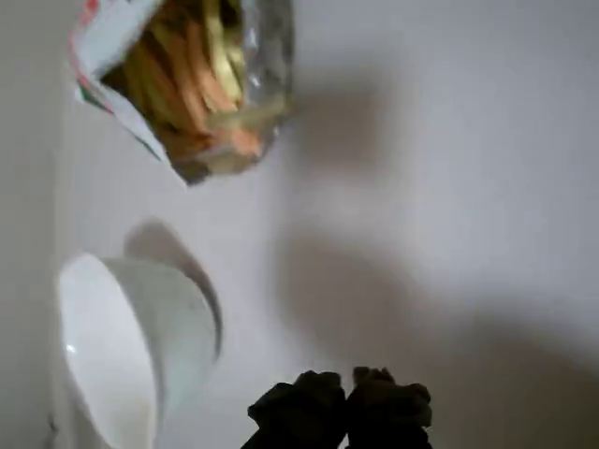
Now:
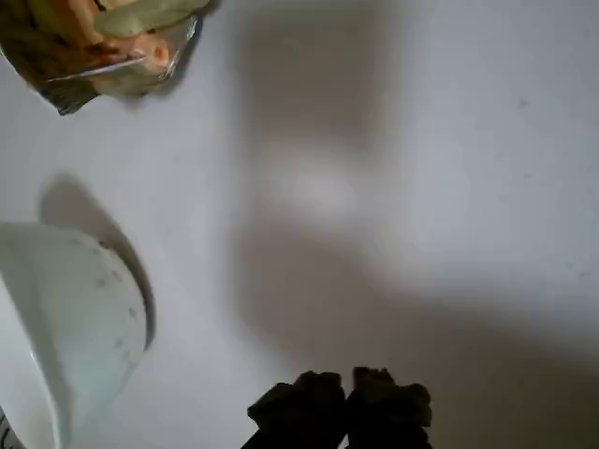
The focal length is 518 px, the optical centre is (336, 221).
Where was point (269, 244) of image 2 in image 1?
[350, 288]
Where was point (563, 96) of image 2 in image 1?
[578, 165]
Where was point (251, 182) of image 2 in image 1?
[336, 237]
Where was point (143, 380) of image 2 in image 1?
[222, 411]
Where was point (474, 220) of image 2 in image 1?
[514, 263]
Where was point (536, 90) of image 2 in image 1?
[558, 161]
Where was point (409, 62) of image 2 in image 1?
[463, 141]
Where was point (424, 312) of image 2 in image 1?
[476, 338]
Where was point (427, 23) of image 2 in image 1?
[476, 111]
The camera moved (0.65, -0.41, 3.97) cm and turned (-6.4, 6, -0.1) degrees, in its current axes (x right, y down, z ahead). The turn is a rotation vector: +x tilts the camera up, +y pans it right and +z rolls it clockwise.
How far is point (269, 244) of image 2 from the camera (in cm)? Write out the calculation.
In image 1: (350, 288)
Lens distortion: small
Without the rotation = (350, 288) rotated by (6.4, -6, 0.1) degrees = (296, 230)
Disparity in x = 296 - 269 = 27 px
Pixels from centre = 296 - 336 = -40 px
Depth = (focal length · move right - pixels from centre · move ahead) / disparity = (518 · 0.65 - (-40) · 3.97) / 27 = (336.7 - (-158.8)) / 27 = 495.5 / 27 = 18.4 cm
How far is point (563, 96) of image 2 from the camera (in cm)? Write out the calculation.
In image 1: (578, 165)
Lens distortion: too large to triangulate
Estimated depth ≈ 10.7 cm
